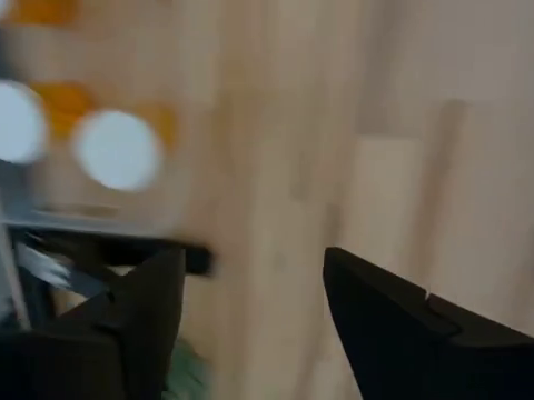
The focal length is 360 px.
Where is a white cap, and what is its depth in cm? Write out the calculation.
Pixel: (5, 116)
Endpoints: (6, 80), (6, 160)
Size in pixels = 160 - 80 = 80 px
Actual size ≈ 4.1 cm
Distance = focal length · actual size / size in pixels = 360 · 4.1 / 80 = 18.4 cm
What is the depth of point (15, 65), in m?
0.242
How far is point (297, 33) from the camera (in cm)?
22.2
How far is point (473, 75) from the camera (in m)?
0.222
